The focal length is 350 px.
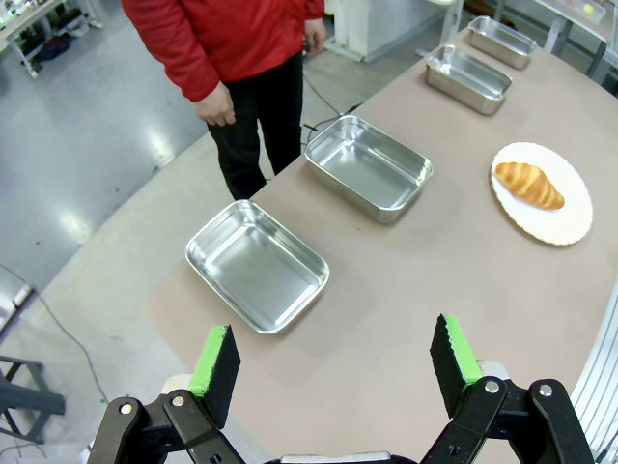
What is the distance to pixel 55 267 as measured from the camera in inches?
61.39

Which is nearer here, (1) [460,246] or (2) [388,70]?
(1) [460,246]

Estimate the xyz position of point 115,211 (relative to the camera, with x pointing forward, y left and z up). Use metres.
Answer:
(1.698, 1.050, 0.140)

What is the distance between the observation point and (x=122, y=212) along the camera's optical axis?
169.2cm

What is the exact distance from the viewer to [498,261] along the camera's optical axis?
0.493 m

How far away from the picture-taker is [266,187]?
582 mm

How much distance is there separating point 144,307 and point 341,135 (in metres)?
0.432

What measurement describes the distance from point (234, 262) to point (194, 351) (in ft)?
0.474

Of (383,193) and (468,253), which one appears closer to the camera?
(468,253)

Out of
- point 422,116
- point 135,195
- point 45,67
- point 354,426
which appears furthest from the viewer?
point 45,67

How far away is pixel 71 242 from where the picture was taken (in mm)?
1628

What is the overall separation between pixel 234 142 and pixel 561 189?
896 mm

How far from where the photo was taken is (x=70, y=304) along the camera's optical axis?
1459 mm

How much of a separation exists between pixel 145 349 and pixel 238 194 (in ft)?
2.559

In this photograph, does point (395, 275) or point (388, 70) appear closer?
point (395, 275)

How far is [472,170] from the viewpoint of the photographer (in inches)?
22.73

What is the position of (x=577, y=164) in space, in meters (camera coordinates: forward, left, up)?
(0.577, -0.568, 0.153)

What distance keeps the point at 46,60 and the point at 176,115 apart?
8.571 feet

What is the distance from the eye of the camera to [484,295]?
0.471 m

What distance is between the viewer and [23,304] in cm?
146.0

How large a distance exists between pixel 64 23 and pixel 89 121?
2618 millimetres

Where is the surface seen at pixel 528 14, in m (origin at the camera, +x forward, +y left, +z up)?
(2.549, -2.239, 2.276)

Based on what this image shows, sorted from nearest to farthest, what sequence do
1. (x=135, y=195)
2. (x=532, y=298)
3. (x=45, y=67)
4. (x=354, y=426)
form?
1. (x=354, y=426)
2. (x=532, y=298)
3. (x=135, y=195)
4. (x=45, y=67)
